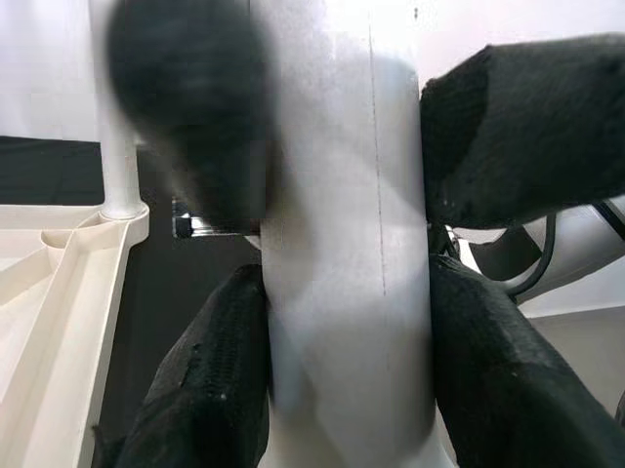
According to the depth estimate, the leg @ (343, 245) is 70 millimetres from the camera.
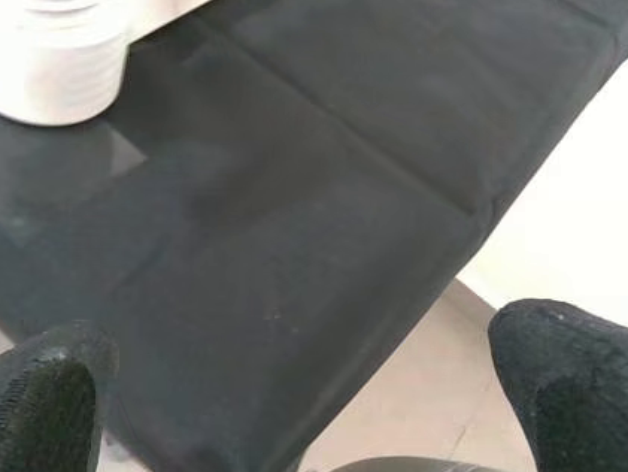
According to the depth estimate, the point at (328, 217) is 261 millimetres from the camera.
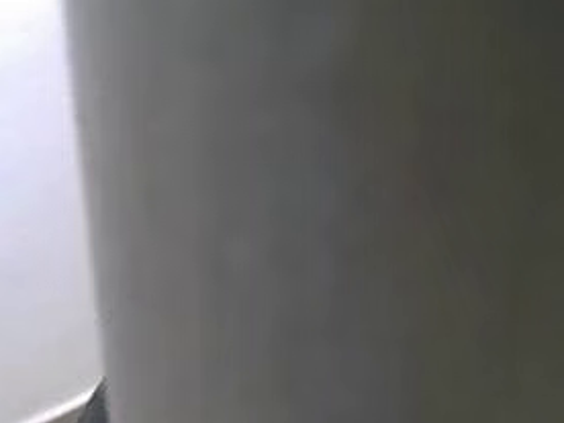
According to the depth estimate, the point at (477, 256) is 53 millimetres from the camera.
